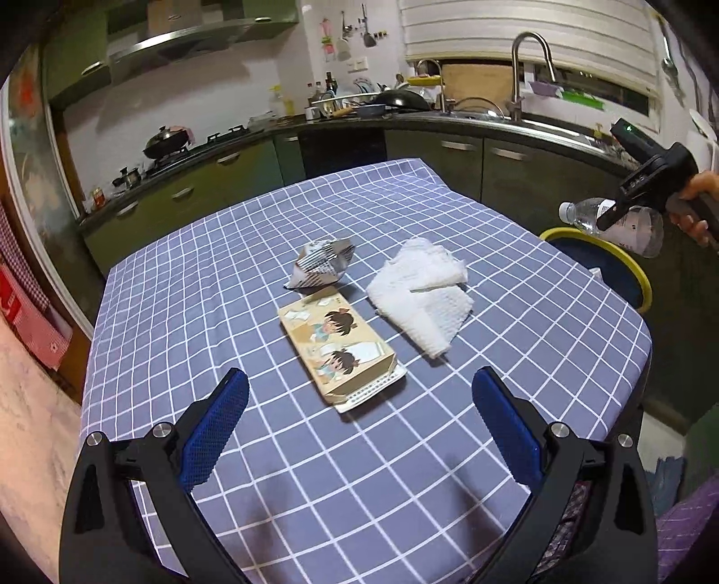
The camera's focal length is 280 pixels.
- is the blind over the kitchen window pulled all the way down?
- no, it's mostly down but there's a gap left at the bottom.
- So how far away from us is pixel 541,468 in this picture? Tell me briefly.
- The z-distance from the camera to pixel 541,468 is 51 millimeters.
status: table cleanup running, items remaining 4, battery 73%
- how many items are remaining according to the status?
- there are 4 items remaining.
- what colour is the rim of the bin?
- the bin's rim is yellow.
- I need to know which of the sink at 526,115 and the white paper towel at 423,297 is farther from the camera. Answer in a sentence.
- Comparing how far the sink at 526,115 and the white paper towel at 423,297 are from the camera, the farther is the sink.
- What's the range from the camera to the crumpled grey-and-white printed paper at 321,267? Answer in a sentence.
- The depth of the crumpled grey-and-white printed paper at 321,267 is 230 millimeters.
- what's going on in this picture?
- it's a kitchen with a checked tablecloth holding a cardboard box, a crumpled wad and a white paper towel, while another gripper holds a plastic bottle over a bin at the right.
